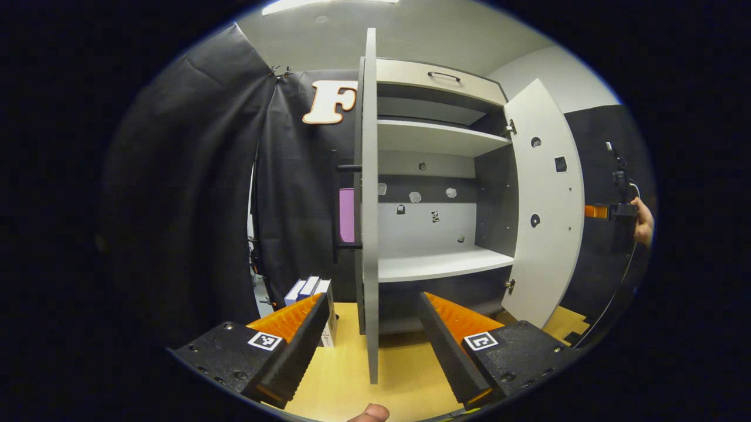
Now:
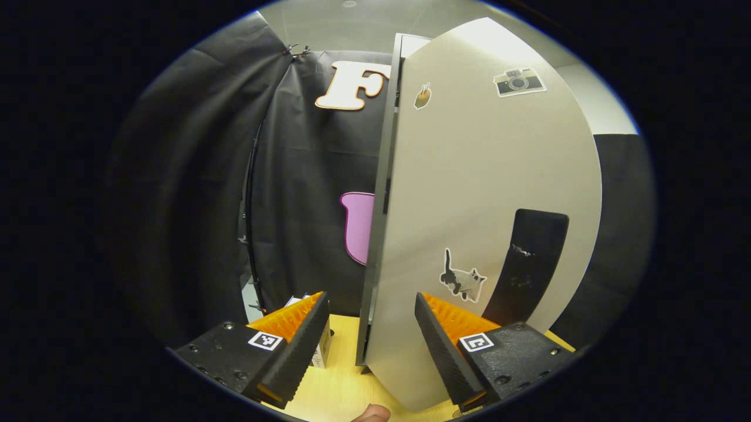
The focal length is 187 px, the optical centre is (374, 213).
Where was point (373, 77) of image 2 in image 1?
[347, 93]
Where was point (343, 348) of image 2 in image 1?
[348, 329]
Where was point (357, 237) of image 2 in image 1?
[349, 226]
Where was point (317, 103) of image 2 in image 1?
[304, 119]
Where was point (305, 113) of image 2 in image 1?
[294, 129]
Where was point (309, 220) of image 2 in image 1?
[307, 217]
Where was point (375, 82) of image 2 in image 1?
[349, 97]
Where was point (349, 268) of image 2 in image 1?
[345, 256]
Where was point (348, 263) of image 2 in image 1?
[344, 252]
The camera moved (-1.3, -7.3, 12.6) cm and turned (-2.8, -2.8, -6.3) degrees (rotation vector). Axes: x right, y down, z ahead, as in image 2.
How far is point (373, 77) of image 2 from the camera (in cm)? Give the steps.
Match in image 1: (347, 93)
Lens distortion: too large to triangulate
Depth ~ 52.5 cm
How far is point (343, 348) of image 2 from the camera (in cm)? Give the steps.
Match in image 1: (348, 329)
Lens distortion: too large to triangulate
Depth ~ 47.6 cm
